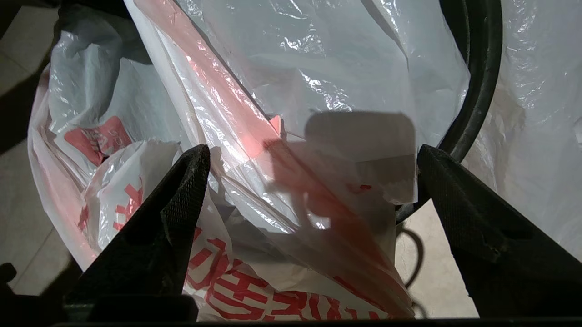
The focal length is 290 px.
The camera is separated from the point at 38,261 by 49.2 cm.
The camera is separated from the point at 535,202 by 26.0 cm.
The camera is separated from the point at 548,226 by 27.2 cm.
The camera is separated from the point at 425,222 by 39.7 cm.
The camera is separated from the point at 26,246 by 50.0 cm.
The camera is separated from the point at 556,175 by 24.5 cm.
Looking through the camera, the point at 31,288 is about 49.1 cm away.
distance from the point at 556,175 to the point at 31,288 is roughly 73.5 cm
